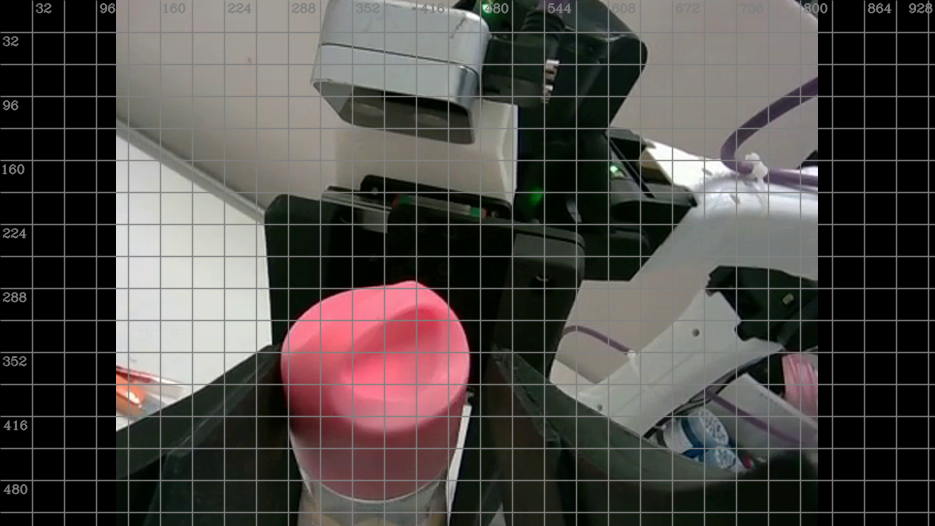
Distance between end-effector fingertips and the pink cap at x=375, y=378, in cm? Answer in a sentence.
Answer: The gap from the gripper tips to the pink cap at x=375, y=378 is around 2.7 cm.
